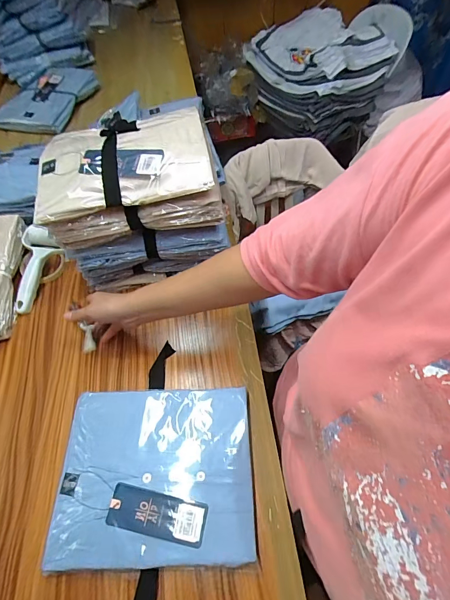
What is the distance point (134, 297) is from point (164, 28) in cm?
131.9

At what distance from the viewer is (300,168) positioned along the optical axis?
103.2 cm

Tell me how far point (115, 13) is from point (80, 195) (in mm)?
1337

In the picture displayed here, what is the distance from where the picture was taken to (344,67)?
139.2cm

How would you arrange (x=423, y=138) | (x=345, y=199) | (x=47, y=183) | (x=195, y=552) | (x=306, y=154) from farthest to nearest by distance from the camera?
(x=306, y=154) > (x=47, y=183) > (x=195, y=552) > (x=345, y=199) > (x=423, y=138)

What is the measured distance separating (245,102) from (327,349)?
1767 millimetres

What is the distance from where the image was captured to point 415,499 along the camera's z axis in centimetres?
18.5

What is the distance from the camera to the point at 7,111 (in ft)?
2.98

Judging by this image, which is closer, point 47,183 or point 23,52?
point 47,183

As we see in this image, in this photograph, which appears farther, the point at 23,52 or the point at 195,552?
the point at 23,52

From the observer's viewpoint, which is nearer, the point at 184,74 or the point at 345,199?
the point at 345,199

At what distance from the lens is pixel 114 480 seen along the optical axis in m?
0.43

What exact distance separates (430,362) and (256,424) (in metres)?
0.34

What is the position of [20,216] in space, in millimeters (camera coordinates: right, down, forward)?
(-412, -169, 667)

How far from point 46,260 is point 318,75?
4.492 feet

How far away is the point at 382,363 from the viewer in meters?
0.20

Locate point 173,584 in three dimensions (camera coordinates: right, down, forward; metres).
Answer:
(-0.062, 0.341, 0.396)

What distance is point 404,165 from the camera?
212mm

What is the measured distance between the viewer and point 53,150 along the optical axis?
519mm

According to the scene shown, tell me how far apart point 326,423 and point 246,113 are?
1.82 metres

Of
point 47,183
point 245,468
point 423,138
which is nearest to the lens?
point 423,138

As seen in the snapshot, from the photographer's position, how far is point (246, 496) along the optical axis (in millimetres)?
412

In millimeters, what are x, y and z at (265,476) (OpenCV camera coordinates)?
(55, 240, 449)
